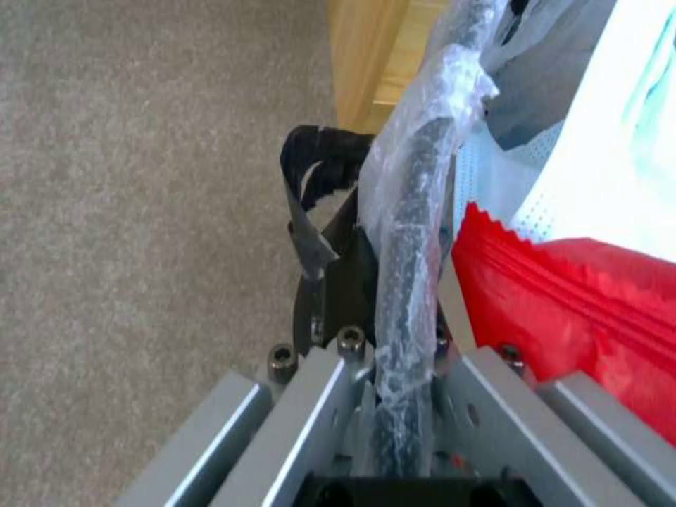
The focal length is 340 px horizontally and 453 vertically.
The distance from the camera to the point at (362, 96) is 16.2 inches.
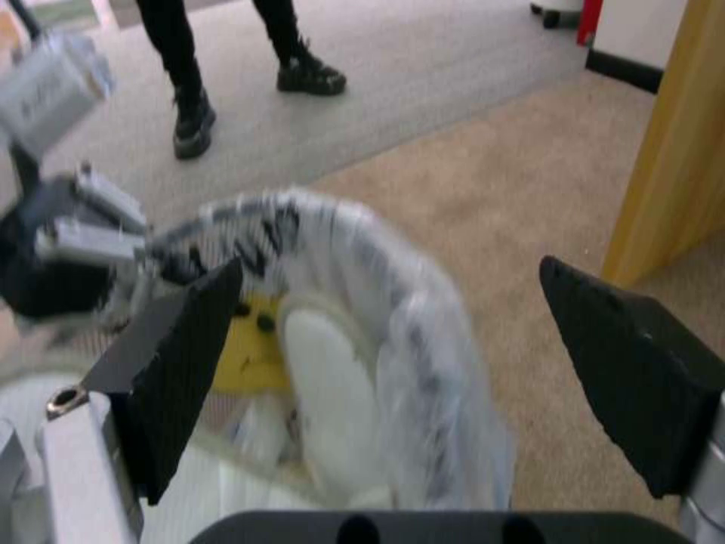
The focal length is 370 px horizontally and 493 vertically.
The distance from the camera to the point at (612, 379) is 3.5 inches.
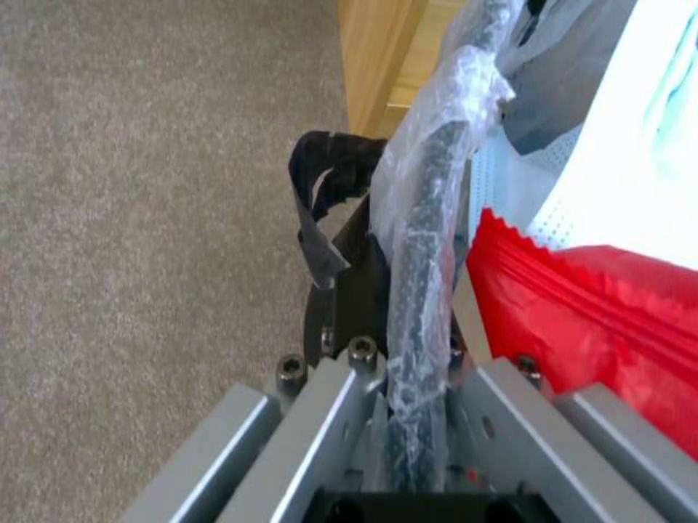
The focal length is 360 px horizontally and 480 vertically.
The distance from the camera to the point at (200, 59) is 17.6 inches.
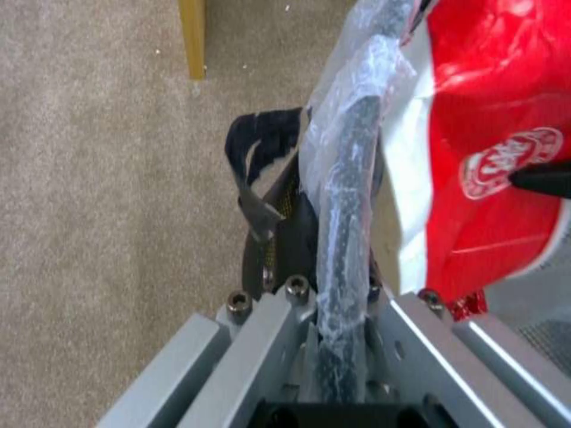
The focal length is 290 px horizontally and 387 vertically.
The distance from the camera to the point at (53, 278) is 15.3 inches.
